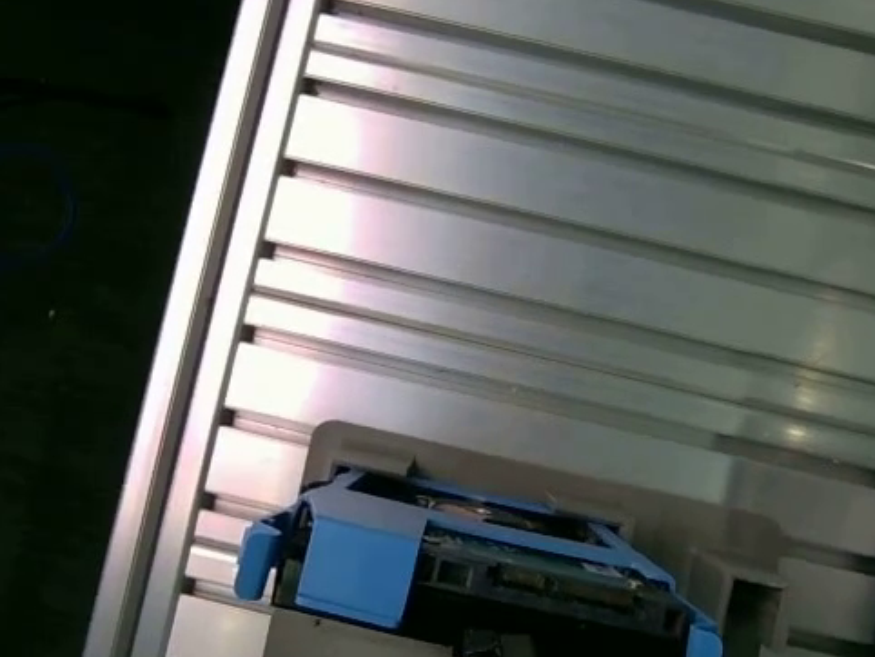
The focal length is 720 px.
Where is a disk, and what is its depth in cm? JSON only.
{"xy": [476, 559], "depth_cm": 17.7}
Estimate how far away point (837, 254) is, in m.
0.332
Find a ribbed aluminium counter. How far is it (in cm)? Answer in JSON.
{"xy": [603, 205], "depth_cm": 33.3}
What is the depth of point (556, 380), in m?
0.331
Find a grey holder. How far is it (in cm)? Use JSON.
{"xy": [714, 583], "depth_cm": 29.0}
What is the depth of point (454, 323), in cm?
33.2
